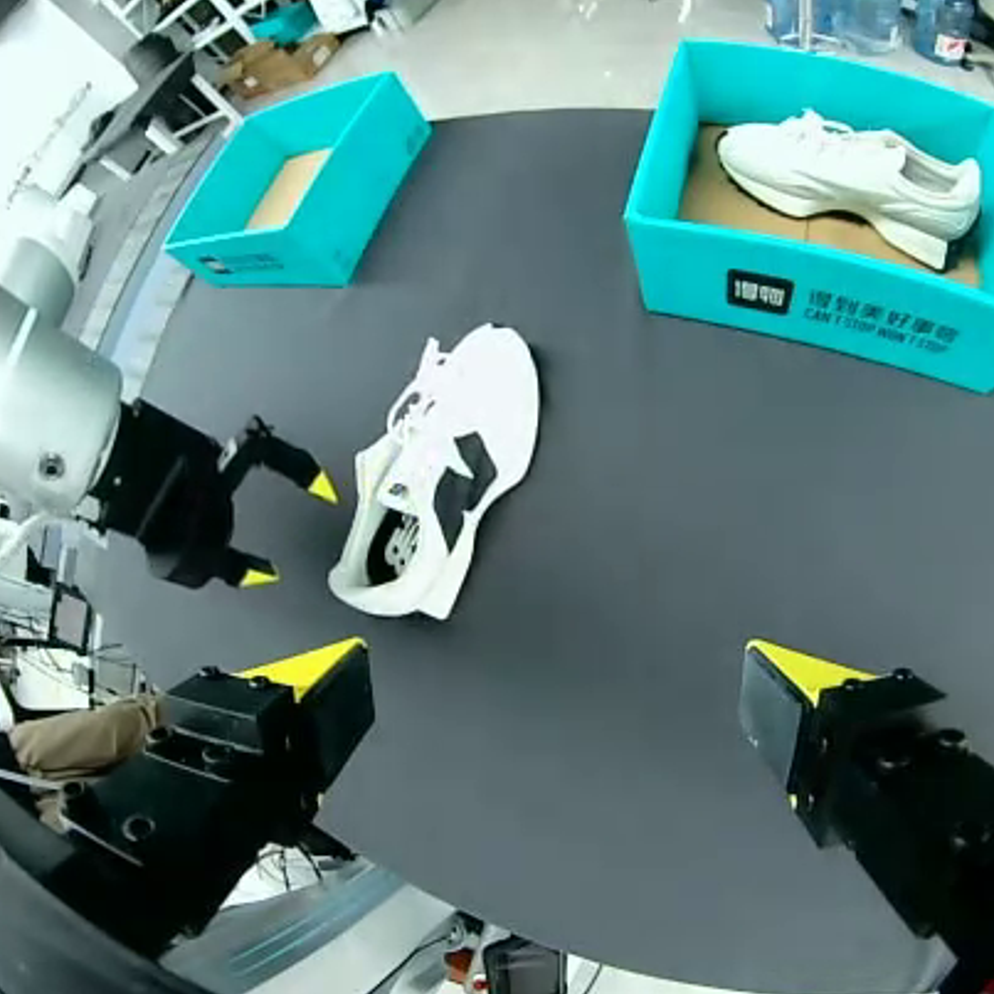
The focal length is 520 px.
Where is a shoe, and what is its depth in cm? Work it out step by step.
Pixel: (457, 447)
Opposite edges: (378, 439), (495, 502)
Size in the image = sqrt((495 - 378)**2 + (502 - 439)**2) = 133 px
Physical size ~ 12.2 cm
Depth = focal length * physical size / size in the image = 520 * 12.2 / 133 = 47.7 cm
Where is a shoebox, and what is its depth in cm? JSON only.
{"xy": [721, 260], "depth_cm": 37.7}
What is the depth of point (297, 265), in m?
0.589
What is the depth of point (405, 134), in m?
0.618
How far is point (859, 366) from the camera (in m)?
0.426
